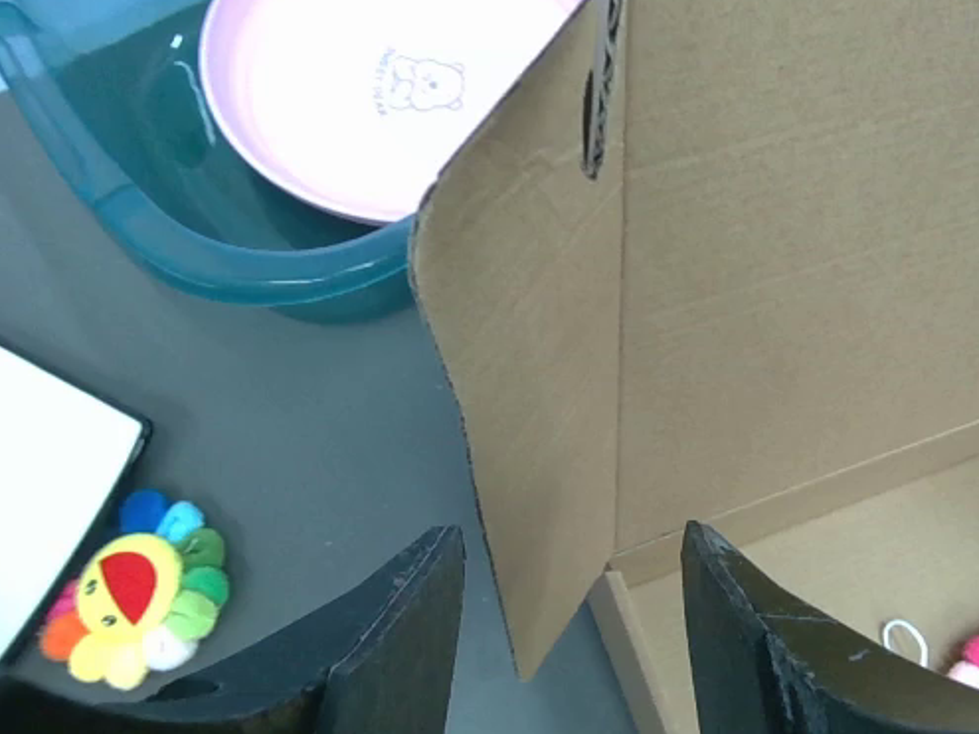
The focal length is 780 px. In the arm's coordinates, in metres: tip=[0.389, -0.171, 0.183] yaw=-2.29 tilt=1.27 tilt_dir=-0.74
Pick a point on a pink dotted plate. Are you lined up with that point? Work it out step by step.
Pink dotted plate: at (349, 80)
Where the gripper would land if it went straight down: (549, 660)
Gap right in the picture ≈ -0.101 m
Gap up in the picture ≈ 0.269 m
Picture right, in the arm's axes = (cos(yaw), sin(yaw)) = (cos(-2.29), sin(-2.29)) = (-0.659, -0.752)
Picture up, in the arm's axes = (-sin(yaw), cos(yaw)) = (0.752, -0.659)
Move = gap right * picture right + gap up * picture up = -0.101 * (-0.659, -0.752) + 0.269 * (0.752, -0.659) = (0.269, -0.101) m
Goal = tip + move = (0.389, -0.171) + (0.269, -0.101) = (0.658, -0.272) m
Length of the move = sqrt(0.269^2 + (-0.101)^2) = 0.287 m
Lined up (within 0.02 m)? 0.287 >= 0.02, so no
